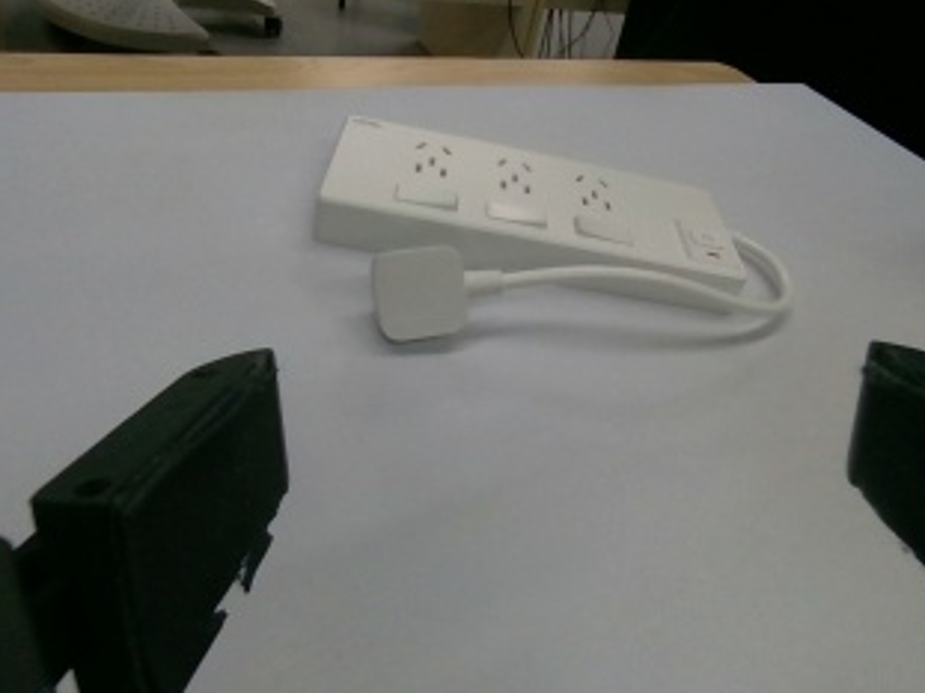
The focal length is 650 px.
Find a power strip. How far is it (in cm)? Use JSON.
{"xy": [533, 209], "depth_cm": 32.0}
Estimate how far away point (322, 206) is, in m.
0.292
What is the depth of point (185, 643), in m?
0.067
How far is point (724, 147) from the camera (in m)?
0.502
